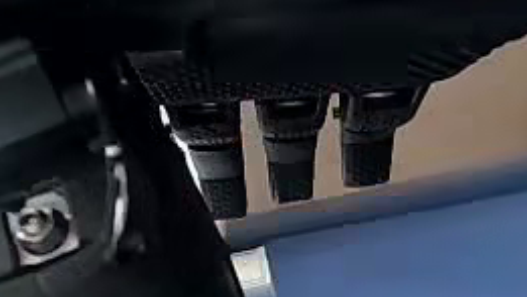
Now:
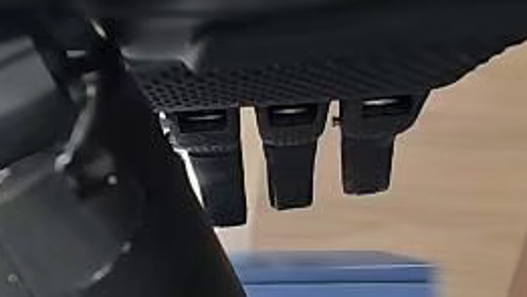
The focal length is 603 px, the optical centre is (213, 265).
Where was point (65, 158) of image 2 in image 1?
moved
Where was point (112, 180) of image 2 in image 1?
moved
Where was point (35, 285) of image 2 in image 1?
moved
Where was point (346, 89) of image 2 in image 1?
on the gripper
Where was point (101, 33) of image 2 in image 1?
on the gripper
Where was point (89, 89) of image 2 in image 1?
on the gripper
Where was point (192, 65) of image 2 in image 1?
on the gripper
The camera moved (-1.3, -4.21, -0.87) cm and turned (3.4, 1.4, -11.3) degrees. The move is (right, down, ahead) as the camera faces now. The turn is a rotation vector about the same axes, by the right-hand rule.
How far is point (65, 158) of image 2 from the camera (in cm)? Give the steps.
In image 1: it moved, so can't triangulate
Depth: about 5.7 cm
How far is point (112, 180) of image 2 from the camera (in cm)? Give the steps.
In image 1: it moved, so can't triangulate
Depth: about 6.0 cm
